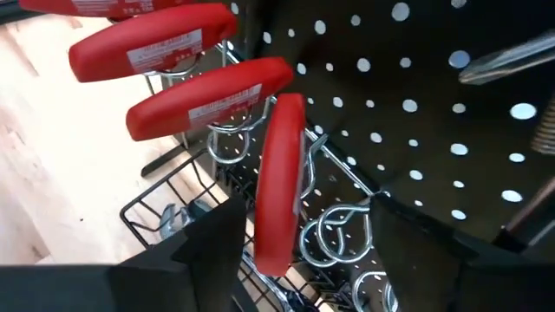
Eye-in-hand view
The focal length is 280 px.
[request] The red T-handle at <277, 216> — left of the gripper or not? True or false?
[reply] true
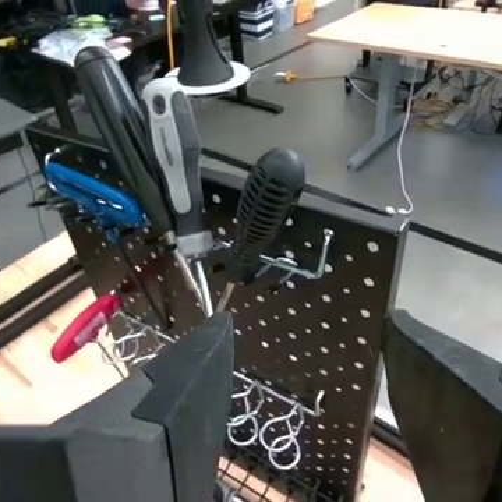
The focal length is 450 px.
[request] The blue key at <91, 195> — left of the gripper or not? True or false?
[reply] true
